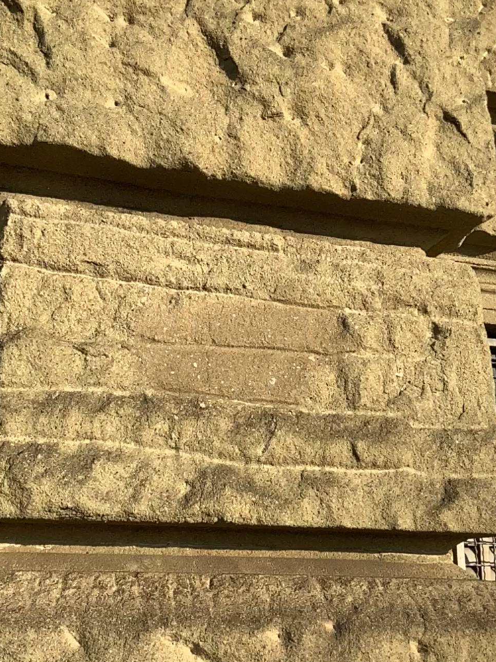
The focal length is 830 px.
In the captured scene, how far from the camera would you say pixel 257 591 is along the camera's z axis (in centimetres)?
106

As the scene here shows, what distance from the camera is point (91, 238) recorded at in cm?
117

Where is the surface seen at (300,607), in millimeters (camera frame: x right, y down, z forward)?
(68, 354, 1054)

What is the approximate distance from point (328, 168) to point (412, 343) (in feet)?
1.00

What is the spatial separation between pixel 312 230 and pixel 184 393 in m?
0.39

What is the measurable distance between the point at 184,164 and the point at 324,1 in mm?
401

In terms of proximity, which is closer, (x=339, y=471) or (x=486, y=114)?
(x=339, y=471)

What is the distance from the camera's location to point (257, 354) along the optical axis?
1.18 m

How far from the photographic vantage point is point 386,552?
4.07 feet

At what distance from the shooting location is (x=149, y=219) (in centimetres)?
122

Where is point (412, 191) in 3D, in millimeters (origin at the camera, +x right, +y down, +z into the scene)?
(264, -223, 1328)

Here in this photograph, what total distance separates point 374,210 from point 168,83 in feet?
1.28

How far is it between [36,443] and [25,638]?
0.75ft

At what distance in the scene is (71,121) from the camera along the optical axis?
1174 mm

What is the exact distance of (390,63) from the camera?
1.38 meters

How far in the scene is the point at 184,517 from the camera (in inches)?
41.5

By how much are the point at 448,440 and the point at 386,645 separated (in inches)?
12.4

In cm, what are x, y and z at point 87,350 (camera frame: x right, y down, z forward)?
(-21, 3, 110)

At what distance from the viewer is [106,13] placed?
124cm
